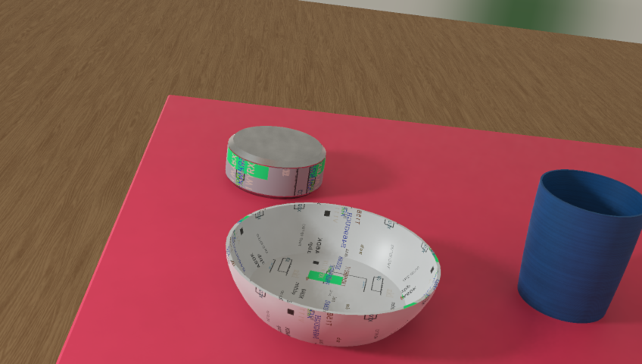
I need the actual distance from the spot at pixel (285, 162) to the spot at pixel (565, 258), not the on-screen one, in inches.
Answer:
Around 9.3 inches.
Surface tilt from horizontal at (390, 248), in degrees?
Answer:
Around 64 degrees.
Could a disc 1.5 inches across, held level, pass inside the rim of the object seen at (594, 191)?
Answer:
Yep.
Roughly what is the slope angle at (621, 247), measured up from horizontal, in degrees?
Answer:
Around 88 degrees.
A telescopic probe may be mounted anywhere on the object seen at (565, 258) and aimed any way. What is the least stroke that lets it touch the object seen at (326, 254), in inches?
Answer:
Around 2.8 inches.
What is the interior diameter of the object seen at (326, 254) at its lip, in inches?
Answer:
Around 5.4 inches.
